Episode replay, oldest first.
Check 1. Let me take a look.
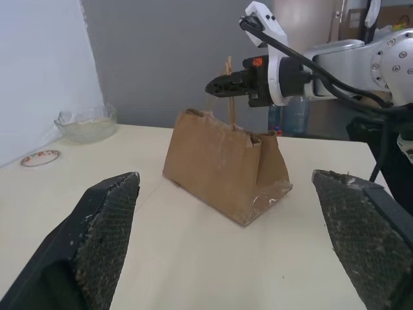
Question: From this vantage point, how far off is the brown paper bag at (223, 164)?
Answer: 36.8 cm.

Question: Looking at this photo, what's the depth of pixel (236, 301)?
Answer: 26.3 cm.

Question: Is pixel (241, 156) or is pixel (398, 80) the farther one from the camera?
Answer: Pixel (241, 156).

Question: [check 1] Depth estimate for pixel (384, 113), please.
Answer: 23.1 cm.

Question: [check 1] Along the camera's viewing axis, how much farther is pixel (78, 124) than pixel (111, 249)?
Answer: 60.5 cm.

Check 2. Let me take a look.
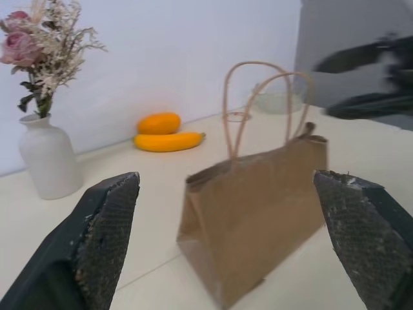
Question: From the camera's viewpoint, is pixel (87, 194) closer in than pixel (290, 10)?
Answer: Yes.

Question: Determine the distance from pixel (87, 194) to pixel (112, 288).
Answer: 2.9 cm.

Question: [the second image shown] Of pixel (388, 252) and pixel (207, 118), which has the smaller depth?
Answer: Pixel (388, 252).

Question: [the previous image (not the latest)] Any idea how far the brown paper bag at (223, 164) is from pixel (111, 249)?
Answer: 30.0 cm.

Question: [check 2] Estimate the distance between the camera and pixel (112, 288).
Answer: 7.5 cm.

